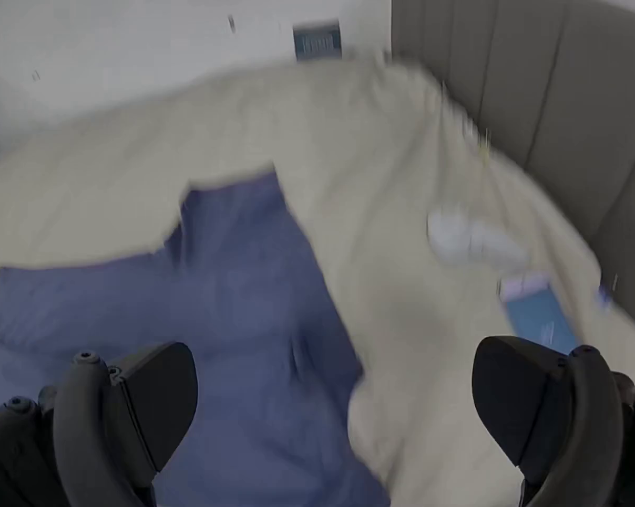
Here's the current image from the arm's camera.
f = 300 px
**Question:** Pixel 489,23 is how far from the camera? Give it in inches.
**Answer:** 13.2 in

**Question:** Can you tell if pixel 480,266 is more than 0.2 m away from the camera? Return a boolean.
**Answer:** true

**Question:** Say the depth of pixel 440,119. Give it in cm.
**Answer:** 48.6 cm

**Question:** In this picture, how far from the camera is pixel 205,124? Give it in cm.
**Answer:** 63.1 cm

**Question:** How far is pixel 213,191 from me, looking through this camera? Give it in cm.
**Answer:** 46.2 cm

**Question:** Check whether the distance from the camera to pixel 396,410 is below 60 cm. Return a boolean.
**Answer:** true

